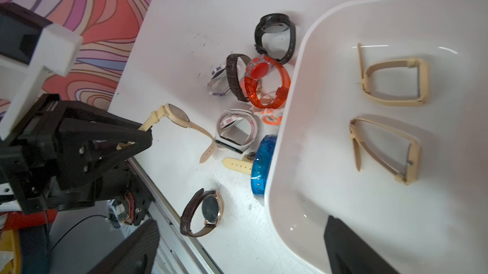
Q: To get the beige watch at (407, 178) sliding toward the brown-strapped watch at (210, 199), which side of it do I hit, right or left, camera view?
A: right
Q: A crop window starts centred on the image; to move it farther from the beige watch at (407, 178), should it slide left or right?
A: left
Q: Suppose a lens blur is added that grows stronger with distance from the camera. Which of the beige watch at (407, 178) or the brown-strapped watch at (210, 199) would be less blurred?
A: the beige watch
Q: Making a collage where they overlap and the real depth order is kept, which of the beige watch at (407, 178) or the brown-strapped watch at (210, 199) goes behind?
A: the brown-strapped watch
